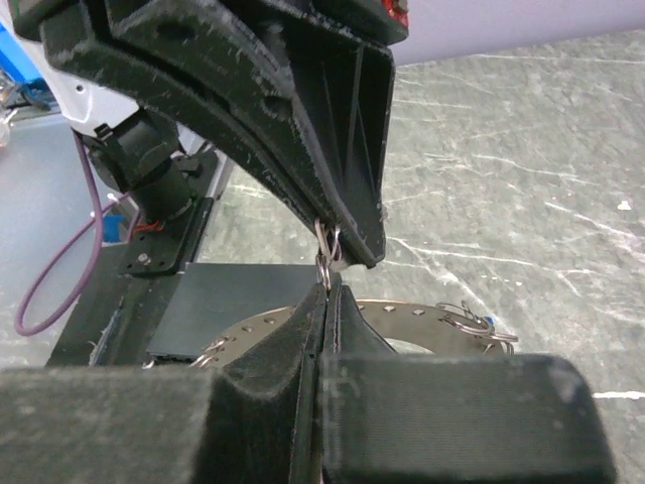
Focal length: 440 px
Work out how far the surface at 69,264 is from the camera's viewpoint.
0.537 meters

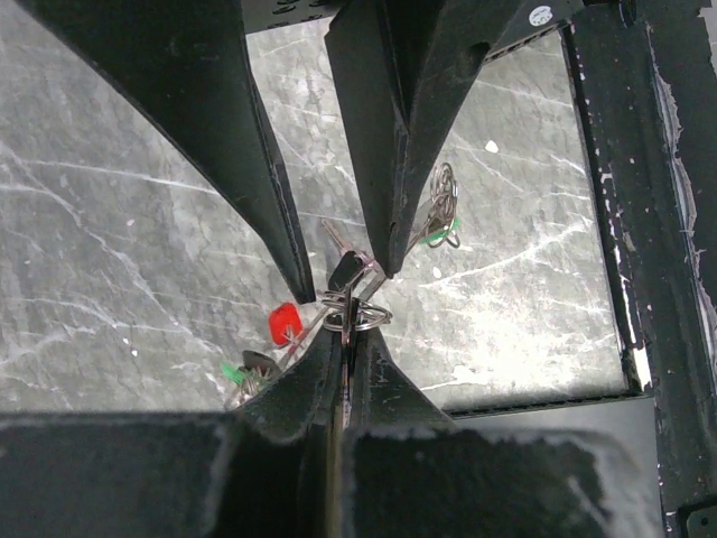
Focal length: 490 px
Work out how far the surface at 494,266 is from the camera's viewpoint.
0.370 meters

